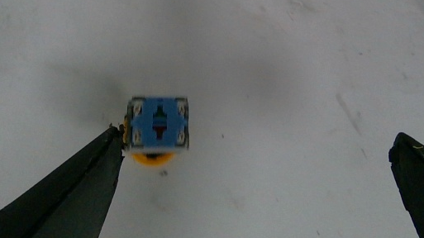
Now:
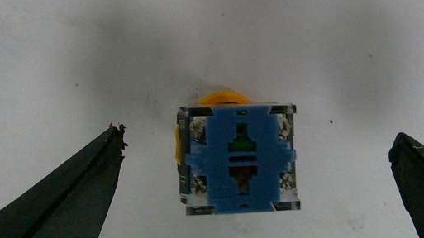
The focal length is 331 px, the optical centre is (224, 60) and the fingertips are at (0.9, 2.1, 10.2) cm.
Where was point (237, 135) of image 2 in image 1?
[157, 111]
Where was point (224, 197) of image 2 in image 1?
[149, 140]
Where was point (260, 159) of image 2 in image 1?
[168, 122]
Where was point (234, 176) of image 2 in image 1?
[155, 130]
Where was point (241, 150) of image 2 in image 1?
[159, 118]
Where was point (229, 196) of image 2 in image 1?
[152, 139]
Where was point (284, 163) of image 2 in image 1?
[181, 125]
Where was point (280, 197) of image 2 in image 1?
[177, 140]
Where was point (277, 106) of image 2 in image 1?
[178, 98]
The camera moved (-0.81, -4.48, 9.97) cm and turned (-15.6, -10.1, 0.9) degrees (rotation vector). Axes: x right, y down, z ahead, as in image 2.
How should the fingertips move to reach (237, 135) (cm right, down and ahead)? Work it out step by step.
In image 1: (157, 111)
Lens distortion: small
Corrected for the turn = (157, 111) rotated by (15.6, 10.1, -0.9) degrees = (217, 21)
Shift in y = 21 - 135 = -114 px
Pixels from centre = 21 - 60 = -39 px
Depth = (focal length * move down - pixels from centre * move ahead) / shift = (331 * (-4.48) - (-39) * 9.97) / (-114) = (-1482.88 - (-388.83)) / (-114) = -1094.05 / (-114) = 9.6 cm
Right of the camera = (x - centre x) * depth / focal length = (237 - 224) * 9.6 / 331 = 0.4 cm
Down from the camera = (y - centre y) * depth / focal length = (135 - 60) * 9.6 / 331 = 2.2 cm
Offset = (right, down, depth) - fingertips = (0.4, 2.2, 9.6) - (0.9, 2.1, 10.2) = (-0.5, 0.1, -0.6) cm
Between the fingers? yes
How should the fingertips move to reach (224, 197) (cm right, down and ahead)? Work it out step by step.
In image 1: (149, 140)
Lens distortion: small
Corrected for the turn = (149, 140) rotated by (15.6, 10.1, -0.9) degrees = (211, 48)
Shift in y = 48 - 197 = -149 px
Pixels from centre = 48 - 60 = -12 px
Depth = (focal length * move down - pixels from centre * move ahead) / shift = (331 * (-4.48) - (-12) * 9.97) / (-149) = (-1482.88 - (-119.64)) / (-149) = -1363.24 / (-149) = 9.1 cm
Right of the camera = (x - centre x) * depth / focal length = (224 - 224) * 9.1 / 331 = 0.0 cm
Down from the camera = (y - centre y) * depth / focal length = (197 - 60) * 9.1 / 331 = 3.8 cm
Offset = (right, down, depth) - fingertips = (0.0, 3.8, 9.1) - (0.9, 2.1, 10.2) = (-0.9, 1.7, -1.1) cm
Between the fingers? yes
